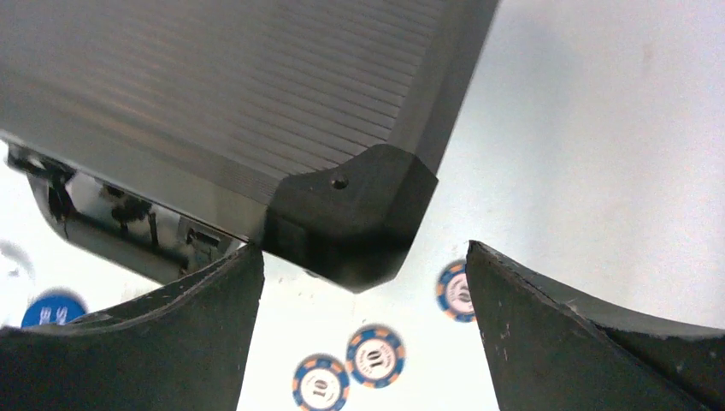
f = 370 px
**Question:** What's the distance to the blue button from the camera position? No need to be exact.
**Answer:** The z-distance from the camera to the blue button is 268mm.

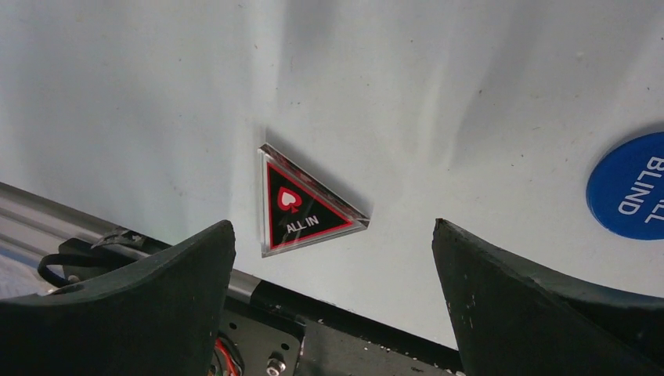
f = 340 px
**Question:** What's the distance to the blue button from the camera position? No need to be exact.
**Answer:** The z-distance from the camera to the blue button is 140mm.

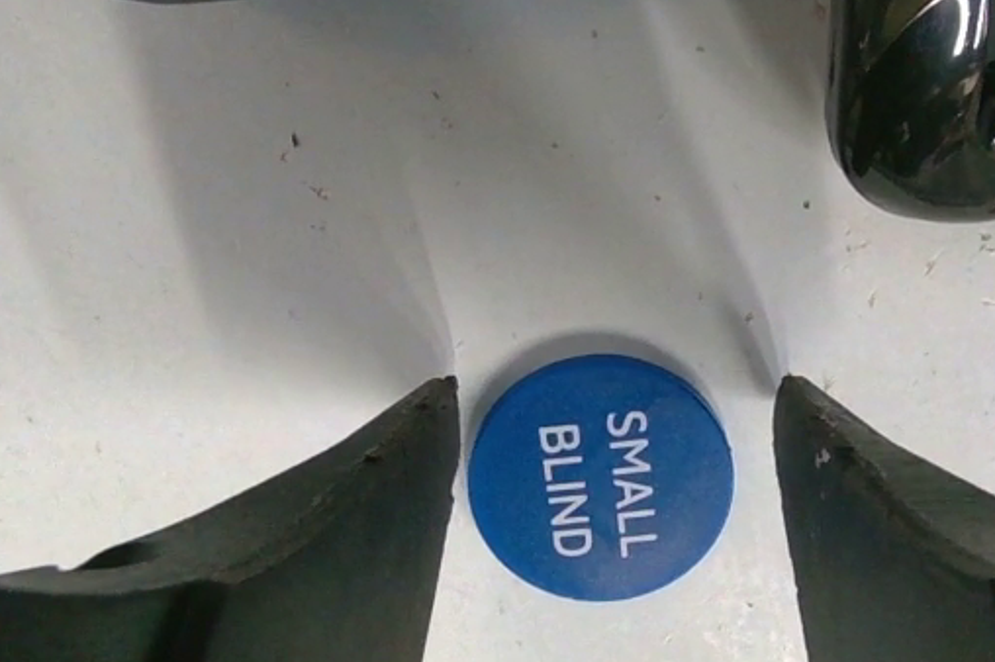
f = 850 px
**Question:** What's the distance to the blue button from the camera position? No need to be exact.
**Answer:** The z-distance from the camera to the blue button is 151mm.

